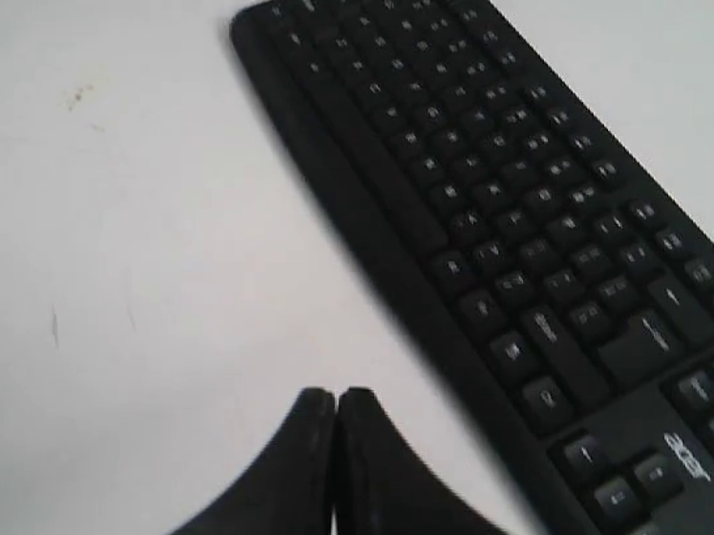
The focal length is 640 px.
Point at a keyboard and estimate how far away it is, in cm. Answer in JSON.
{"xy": [579, 313], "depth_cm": 27.6}
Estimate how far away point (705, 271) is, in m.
0.283
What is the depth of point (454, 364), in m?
0.277
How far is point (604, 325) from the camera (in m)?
0.272
